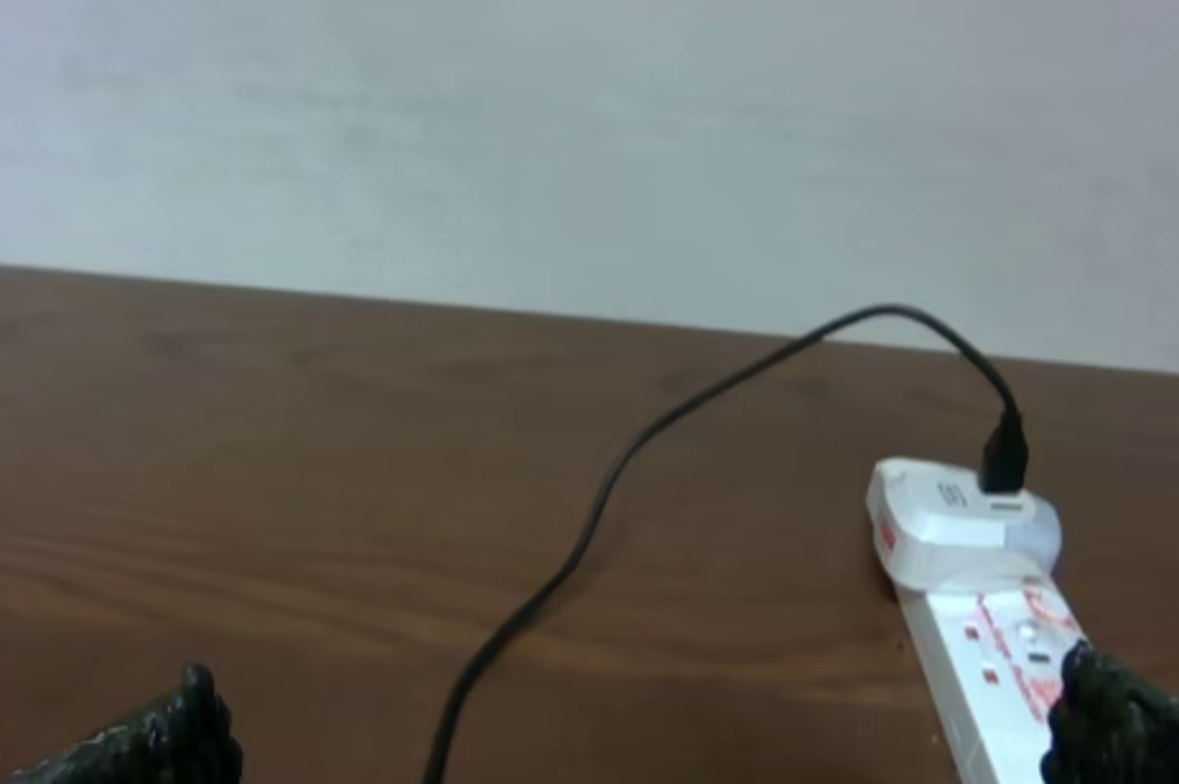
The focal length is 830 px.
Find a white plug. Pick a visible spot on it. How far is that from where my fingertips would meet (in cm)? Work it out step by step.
Where the fingertips would meet: at (624, 757), depth ≈ 9.5 cm
White plug: at (966, 543), depth ≈ 32.5 cm
Forward = object depth − fingertip depth = 32.5 − 9.5 = 23.0 cm
Right of the fingertips ≈ 13.4 cm
Down from the fingertips ≈ 0.0 cm
Distance = √(forward² + right² + down²) = √(23.0² + 13.4² + 0.0²) = 26.6 cm
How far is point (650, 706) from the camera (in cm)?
31.2
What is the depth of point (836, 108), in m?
0.536
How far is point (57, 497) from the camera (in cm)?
40.3
